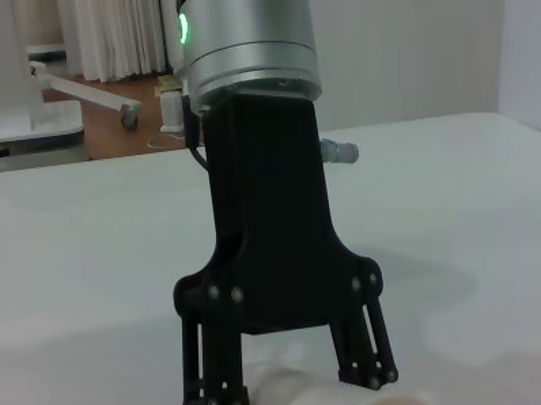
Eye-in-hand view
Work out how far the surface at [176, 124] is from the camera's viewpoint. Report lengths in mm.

Roughly 2782 mm.

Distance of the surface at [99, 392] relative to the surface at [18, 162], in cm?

Somewhere around 198.3 cm.

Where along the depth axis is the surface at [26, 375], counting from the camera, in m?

Looks like 0.448 m.

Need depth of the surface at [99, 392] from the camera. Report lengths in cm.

I'd estimate 43.1 cm.

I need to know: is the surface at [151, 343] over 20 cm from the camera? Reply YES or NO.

YES.

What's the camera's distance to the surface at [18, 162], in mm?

That's 2304 mm.

